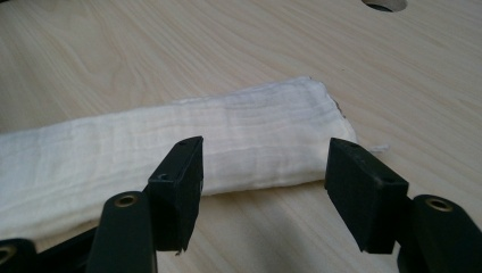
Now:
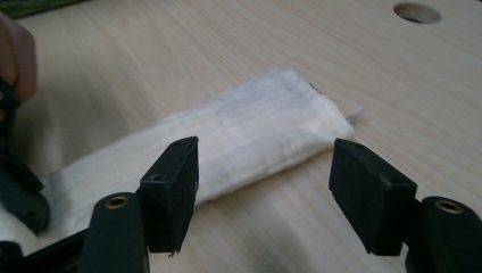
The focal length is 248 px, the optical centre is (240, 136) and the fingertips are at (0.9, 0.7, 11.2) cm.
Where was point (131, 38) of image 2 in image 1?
[76, 39]
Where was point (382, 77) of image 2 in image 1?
[348, 73]
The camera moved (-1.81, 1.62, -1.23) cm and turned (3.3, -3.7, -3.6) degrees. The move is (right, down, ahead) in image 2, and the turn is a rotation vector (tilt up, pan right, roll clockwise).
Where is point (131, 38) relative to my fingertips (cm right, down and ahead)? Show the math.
Match in image 1: (76, 39)
Lens distortion: small
Corrected for the turn = (76, 39) rotated by (-3.3, 3.7, 3.6) degrees = (107, 49)
Shift in x = 107 - 131 = -24 px
Pixels from centre = 107 - 240 = -133 px
Depth = (focal length * move right - pixels from centre * move ahead) / shift = (248 * (-1.81) - (-133) * (-1.23)) / (-24) = (-448.88 - 163.59) / (-24) = -612.47 / (-24) = 25.5 cm
Right of the camera: about -11.3 cm
Down from the camera: about -10.2 cm
Offset = (right, down, depth) - fingertips = (-11.3, -10.2, 25.5) - (0.9, 0.7, 11.2) = (-12.2, -10.9, 14.3) cm
Between the fingers? no
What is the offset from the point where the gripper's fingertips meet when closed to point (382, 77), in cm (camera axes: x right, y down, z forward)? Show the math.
Match in image 1: (348, 73)
Lens distortion: small
Corrected for the turn = (348, 73) rotated by (-3.3, 3.7, 3.6) degrees = (370, 94)
Shift in y = 94 - 77 = 17 px
Pixels from centre = 94 - 136 = -42 px
Depth = (focal length * move down - pixels from centre * move ahead) / shift = (248 * 1.62 - (-42) * (-1.23)) / 17 = (401.76 - 51.66) / 17 = 350.1 / 17 = 20.6 cm
Right of the camera = (x - centre x) * depth / focal length = (382 - 240) * 20.6 / 248 = 11.8 cm
Down from the camera = (y - centre y) * depth / focal length = (77 - 136) * 20.6 / 248 = -4.9 cm
Offset = (right, down, depth) - fingertips = (11.8, -4.9, 20.6) - (0.9, 0.7, 11.2) = (10.9, -5.6, 9.4) cm
Between the fingers? no
